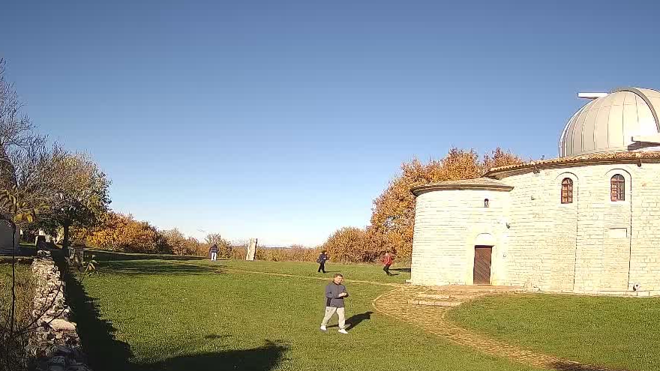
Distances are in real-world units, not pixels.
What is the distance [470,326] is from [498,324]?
0.81 metres

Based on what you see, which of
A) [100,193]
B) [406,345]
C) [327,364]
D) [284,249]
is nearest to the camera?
[327,364]

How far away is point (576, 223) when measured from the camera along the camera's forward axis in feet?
73.7

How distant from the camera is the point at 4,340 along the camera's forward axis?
18.6 ft

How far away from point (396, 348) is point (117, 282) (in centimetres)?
1272

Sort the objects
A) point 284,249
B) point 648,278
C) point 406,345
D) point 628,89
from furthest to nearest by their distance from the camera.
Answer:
point 284,249 → point 628,89 → point 648,278 → point 406,345

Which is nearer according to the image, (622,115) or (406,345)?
(406,345)

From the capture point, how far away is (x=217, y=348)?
428 inches

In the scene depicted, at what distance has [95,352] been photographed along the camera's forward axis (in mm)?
9778

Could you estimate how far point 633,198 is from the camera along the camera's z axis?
70.4 ft

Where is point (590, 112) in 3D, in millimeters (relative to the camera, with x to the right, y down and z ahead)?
(12476, -3483, 25075)

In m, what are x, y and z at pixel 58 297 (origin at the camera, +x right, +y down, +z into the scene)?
(-5.56, 2.32, 11.80)

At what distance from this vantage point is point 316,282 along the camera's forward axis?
2483cm

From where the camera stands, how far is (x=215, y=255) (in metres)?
42.6

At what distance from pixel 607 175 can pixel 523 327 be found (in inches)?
404

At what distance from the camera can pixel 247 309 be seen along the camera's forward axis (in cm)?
1622

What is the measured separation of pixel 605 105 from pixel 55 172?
78.6 feet

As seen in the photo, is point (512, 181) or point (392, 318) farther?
point (512, 181)

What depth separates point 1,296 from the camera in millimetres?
6386

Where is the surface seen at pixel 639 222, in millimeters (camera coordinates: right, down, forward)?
(12637, 1500, 21252)

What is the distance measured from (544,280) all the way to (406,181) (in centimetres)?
2563

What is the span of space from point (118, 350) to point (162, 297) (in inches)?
286

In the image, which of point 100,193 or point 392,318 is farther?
point 100,193
